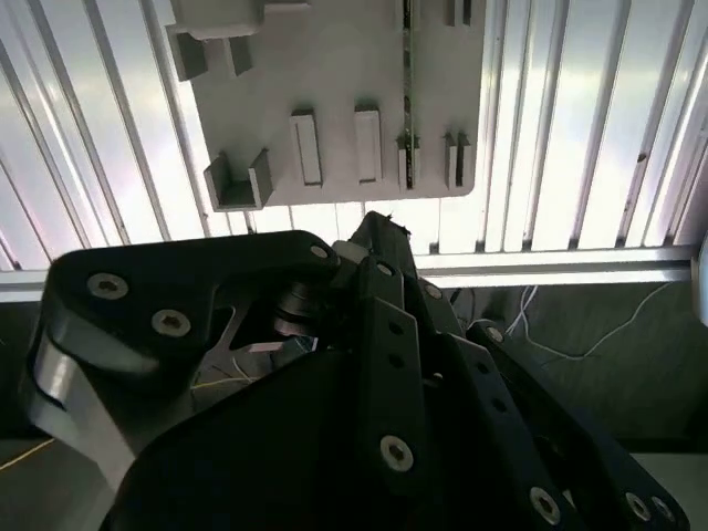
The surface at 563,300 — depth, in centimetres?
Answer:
Approximately 142.3 cm.
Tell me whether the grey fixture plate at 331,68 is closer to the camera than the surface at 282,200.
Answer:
Yes.
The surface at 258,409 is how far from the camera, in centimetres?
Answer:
Approximately 7.1 cm.
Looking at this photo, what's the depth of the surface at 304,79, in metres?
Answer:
Approximately 0.311 m.
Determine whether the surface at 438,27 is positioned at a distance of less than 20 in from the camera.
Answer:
Yes.
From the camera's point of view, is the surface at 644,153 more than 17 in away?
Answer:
No.
